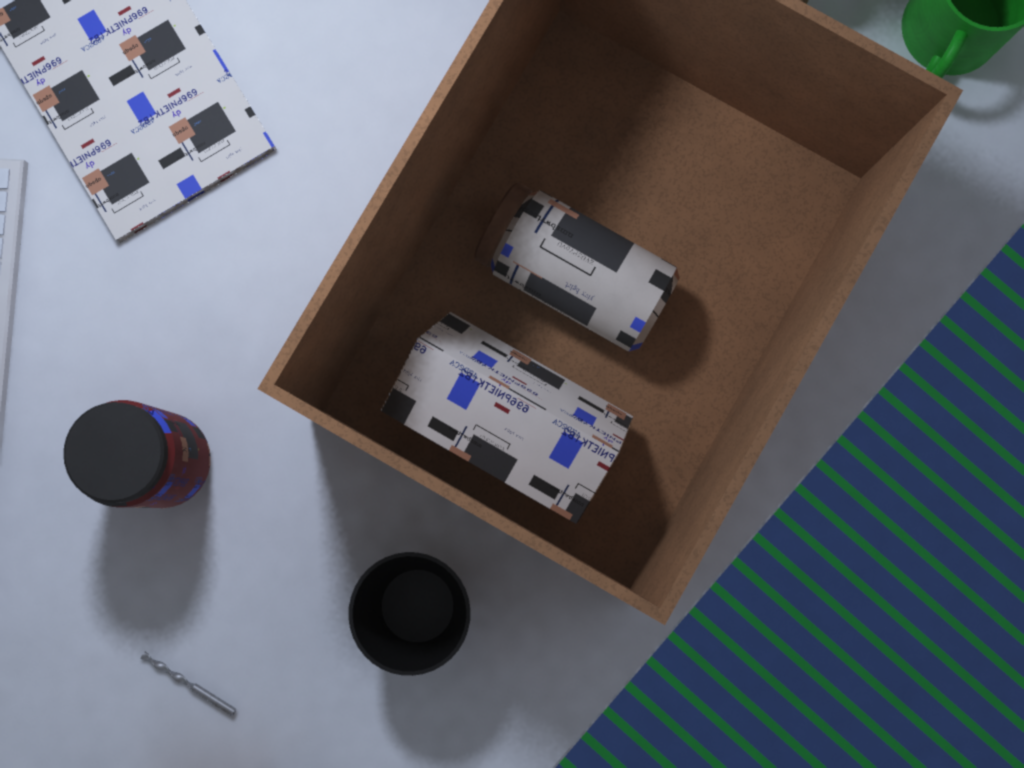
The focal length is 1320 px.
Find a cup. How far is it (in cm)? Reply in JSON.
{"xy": [409, 613], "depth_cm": 104.9}
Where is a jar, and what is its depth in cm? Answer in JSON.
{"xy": [136, 456], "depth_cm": 92.7}
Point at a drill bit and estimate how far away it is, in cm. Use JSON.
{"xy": [192, 686], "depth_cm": 104.2}
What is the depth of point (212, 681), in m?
1.048
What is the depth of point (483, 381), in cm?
95.6
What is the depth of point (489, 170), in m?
1.085
